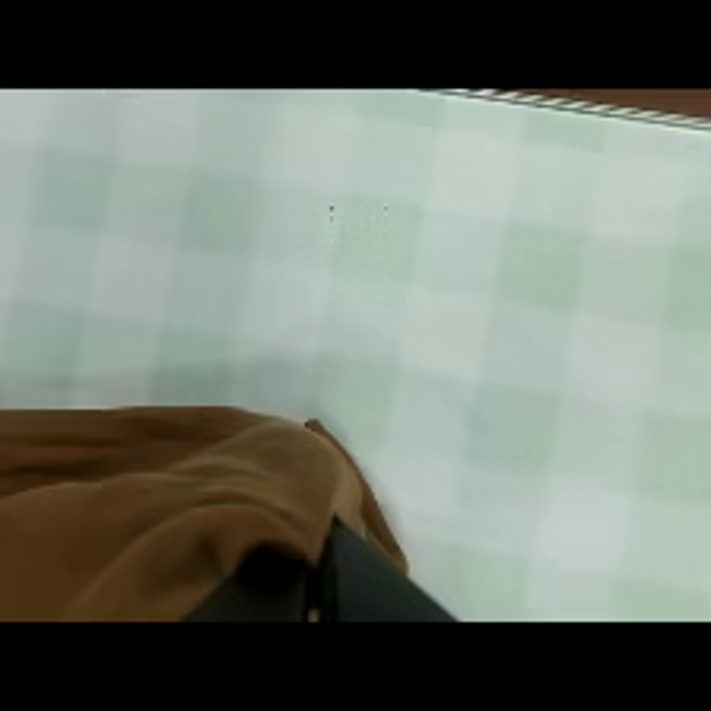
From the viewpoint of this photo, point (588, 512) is 347 mm away.
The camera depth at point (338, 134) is 364 mm.
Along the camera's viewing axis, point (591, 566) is 345 mm out.
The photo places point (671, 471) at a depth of 345 mm.
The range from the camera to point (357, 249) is 360 mm.
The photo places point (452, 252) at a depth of 356 mm.
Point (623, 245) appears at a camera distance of 349 mm.
